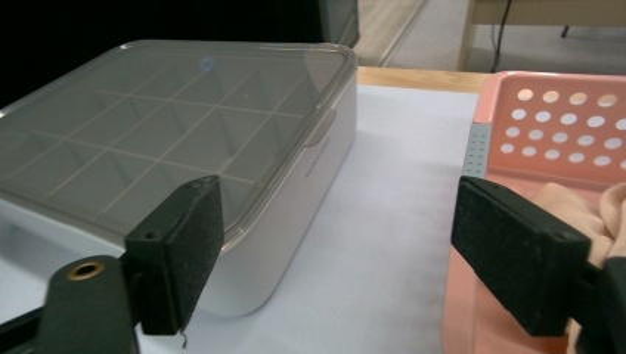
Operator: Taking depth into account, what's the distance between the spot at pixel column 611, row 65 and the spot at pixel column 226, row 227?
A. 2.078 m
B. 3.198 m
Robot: A
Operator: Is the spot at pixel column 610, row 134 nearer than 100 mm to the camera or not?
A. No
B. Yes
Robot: A
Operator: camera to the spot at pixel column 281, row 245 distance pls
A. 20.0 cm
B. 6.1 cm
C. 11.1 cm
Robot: A
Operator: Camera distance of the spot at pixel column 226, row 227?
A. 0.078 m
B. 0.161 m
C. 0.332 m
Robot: B
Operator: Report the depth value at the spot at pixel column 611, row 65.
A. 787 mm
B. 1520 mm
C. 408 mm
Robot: B
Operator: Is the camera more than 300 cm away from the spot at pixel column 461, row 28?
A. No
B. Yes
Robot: A
